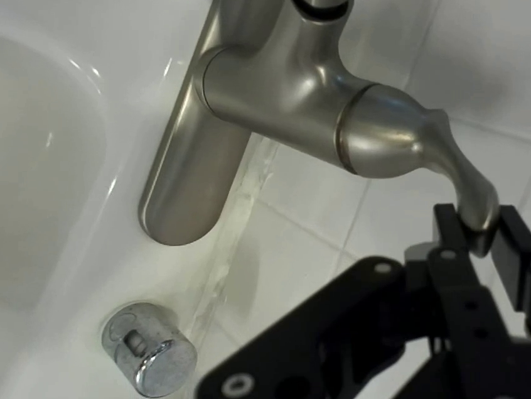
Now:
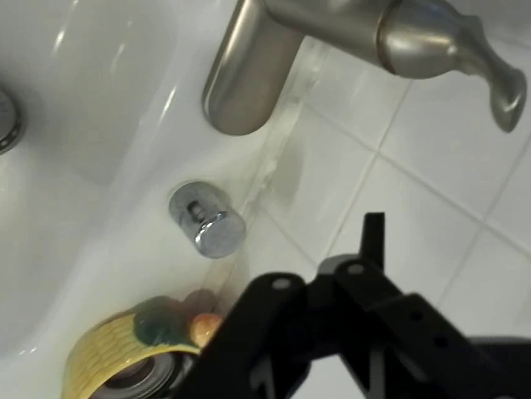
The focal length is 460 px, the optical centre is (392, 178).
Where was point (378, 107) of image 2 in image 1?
[339, 201]
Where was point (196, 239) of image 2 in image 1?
[136, 378]
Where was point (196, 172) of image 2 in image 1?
[134, 291]
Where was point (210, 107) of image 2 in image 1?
[148, 217]
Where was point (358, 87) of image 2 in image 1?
[315, 179]
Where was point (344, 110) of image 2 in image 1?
[302, 204]
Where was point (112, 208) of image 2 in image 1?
[29, 350]
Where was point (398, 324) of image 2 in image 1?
on the gripper
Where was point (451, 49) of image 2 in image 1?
[415, 146]
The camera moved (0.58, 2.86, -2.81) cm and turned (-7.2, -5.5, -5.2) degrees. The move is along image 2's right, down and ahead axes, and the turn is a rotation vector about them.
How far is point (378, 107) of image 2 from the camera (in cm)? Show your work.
Match in image 1: (339, 201)
Lens distortion: small
With the camera's turn undone = (339, 201) rotated by (7.2, 5.5, 5.2) degrees = (384, 140)
Disparity in y = 140 - 107 = 33 px
Pixels from centre = 140 - 178 = -38 px
Depth = (focal length * move down - pixels from centre * move ahead) / disparity = (460 * 2.86 - (-38) * (-2.81)) / 33 = (1315.6 - 106.78) / 33 = 1208.82 / 33 = 36.6 cm
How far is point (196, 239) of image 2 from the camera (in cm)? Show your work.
Match in image 1: (136, 378)
Lens distortion: small
With the camera's turn undone = (136, 378) rotated by (7.2, 5.5, 5.2) degrees = (187, 285)
Disparity in y = 285 - 239 = 46 px
Pixels from centre = 285 - 178 = 107 px
Depth = (focal length * move down - pixels from centre * move ahead) / disparity = (460 * 2.86 - 107 * (-2.81)) / 46 = (1315.6 - (-300.67)) / 46 = 1616.27 / 46 = 35.1 cm
